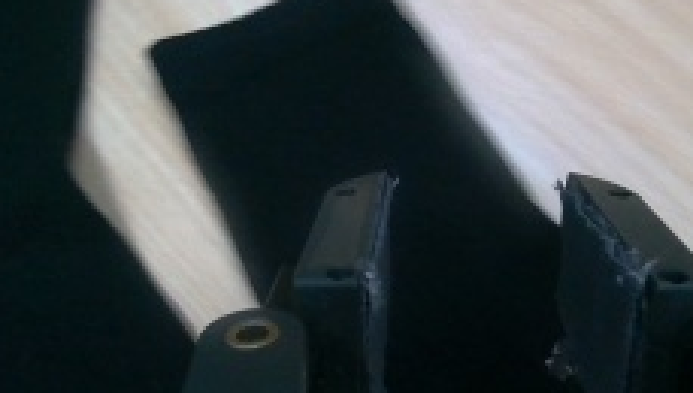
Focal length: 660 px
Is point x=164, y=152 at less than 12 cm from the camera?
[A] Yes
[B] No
[B]
